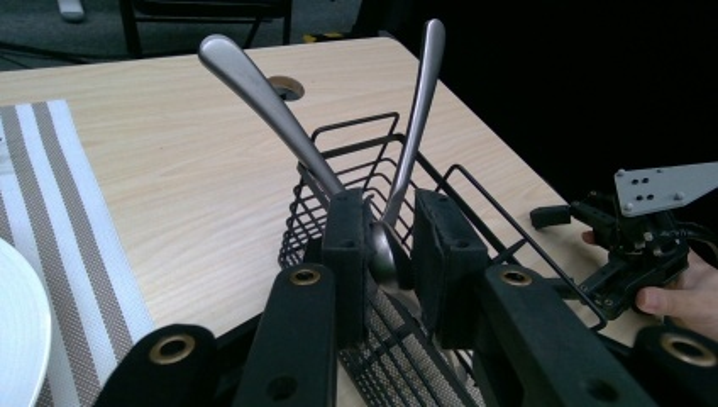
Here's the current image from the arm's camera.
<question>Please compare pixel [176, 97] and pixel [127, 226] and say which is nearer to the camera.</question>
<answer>pixel [127, 226]</answer>
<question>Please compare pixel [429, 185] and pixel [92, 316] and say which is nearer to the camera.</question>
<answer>pixel [92, 316]</answer>
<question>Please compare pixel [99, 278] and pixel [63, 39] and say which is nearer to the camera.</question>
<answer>pixel [99, 278]</answer>
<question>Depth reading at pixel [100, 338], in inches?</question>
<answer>9.3 inches</answer>
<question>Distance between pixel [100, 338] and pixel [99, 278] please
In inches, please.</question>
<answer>1.7 inches</answer>
